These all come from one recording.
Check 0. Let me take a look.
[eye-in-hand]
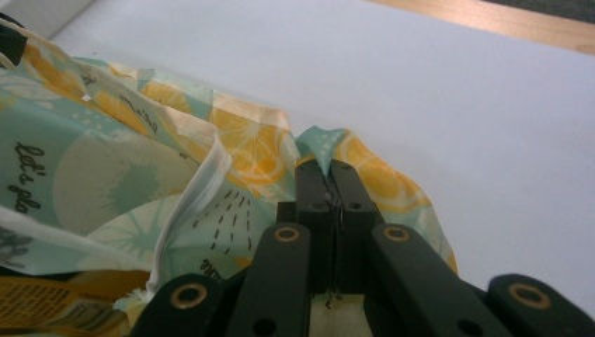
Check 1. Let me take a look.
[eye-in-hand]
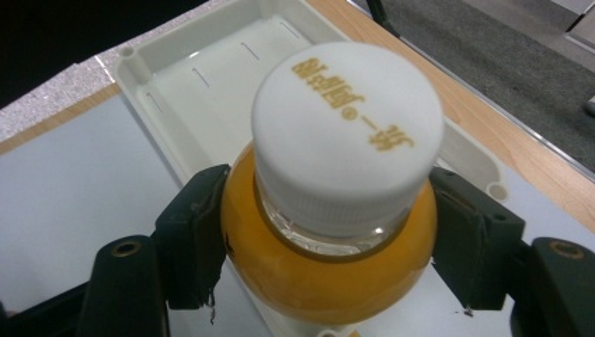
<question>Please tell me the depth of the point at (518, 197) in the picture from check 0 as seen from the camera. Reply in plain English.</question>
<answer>Roughly 16.3 cm.</answer>
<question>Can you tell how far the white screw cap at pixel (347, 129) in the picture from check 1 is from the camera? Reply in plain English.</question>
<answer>5.3 cm or so.</answer>
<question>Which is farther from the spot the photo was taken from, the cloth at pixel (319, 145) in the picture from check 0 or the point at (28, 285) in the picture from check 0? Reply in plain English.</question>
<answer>The cloth at pixel (319, 145) in the picture from check 0, I'd say.</answer>
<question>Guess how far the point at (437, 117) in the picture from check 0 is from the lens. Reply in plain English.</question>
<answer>18.8 cm or so.</answer>
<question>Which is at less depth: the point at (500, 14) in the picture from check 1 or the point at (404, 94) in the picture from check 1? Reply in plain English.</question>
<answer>I'd say the point at (404, 94) in the picture from check 1.</answer>
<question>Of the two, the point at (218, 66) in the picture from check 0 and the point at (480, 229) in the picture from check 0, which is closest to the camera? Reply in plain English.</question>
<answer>That would be the point at (480, 229) in the picture from check 0.</answer>
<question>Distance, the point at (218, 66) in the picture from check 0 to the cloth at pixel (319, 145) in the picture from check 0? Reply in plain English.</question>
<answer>I'd say 12.7 cm.</answer>
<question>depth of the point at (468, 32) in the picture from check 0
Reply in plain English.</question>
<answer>I'd estimate 21.7 cm.</answer>
